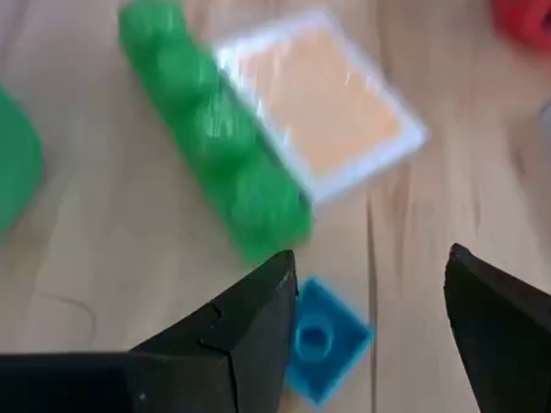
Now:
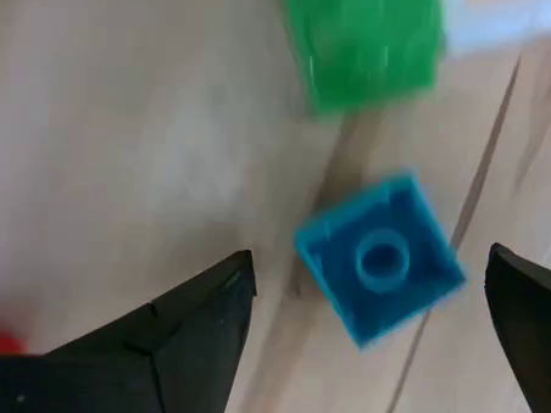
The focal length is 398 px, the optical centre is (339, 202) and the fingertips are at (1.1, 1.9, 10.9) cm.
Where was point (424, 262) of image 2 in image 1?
[348, 331]
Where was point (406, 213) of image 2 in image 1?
[321, 302]
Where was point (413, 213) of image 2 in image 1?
[326, 300]
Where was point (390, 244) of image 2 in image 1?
[318, 325]
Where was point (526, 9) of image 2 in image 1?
[350, 165]
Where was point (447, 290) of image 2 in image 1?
[361, 344]
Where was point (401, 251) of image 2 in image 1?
[327, 327]
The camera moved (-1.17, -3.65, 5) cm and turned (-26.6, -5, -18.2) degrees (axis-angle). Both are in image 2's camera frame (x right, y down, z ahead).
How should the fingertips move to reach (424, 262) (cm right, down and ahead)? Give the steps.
Match in image 1: (348, 331)
Lens distortion: small
With the camera's turn undone = (348, 331) rotated by (26.6, 5, 18.2) degrees = (371, 147)
Disparity in y = 147 - 262 = -115 px
Pixels from centre = 147 - 202 = -55 px
Depth = (focal length * move down - pixels from centre * move ahead) / disparity = (398 * (-3.65) - (-55) * 5) / (-115) = (-1452.7 - (-275)) / (-115) = -1177.7 / (-115) = 10.2 cm
Right of the camera = (x - centre x) * depth / focal length = (424 - 339) * 10.2 / 398 = 2.2 cm
Down from the camera = (y - centre y) * depth / focal length = (262 - 202) * 10.2 / 398 = 1.5 cm
From the fingertips = (right, down, depth) - fingertips = (2.2, 1.5, 10.2) - (1.1, 1.9, 10.9) = (1.1, -0.4, -0.7) cm
If I closed now, would that point be between the fingertips? yes
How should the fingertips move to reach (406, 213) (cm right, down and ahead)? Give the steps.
Match in image 1: (321, 302)
Lens distortion: small
With the camera's turn undone = (321, 302) rotated by (26.6, 5, 18.2) degrees = (355, 112)
Disparity in y = 112 - 213 = -101 px
Pixels from centre = 112 - 202 = -90 px
Depth = (focal length * move down - pixels from centre * move ahead) / disparity = (398 * (-3.65) - (-90) * 5) / (-101) = (-1452.7 - (-450)) / (-101) = -1002.7 / (-101) = 9.9 cm
Right of the camera = (x - centre x) * depth / focal length = (406 - 339) * 9.9 / 398 = 1.7 cm
Down from the camera = (y - centre y) * depth / focal length = (213 - 202) * 9.9 / 398 = 0.3 cm
From the fingertips = (right, down, depth) - fingertips = (1.7, 0.3, 9.9) - (1.1, 1.9, 10.9) = (0.6, -1.6, -1.0) cm
If I closed now, would that point be between the fingertips? no
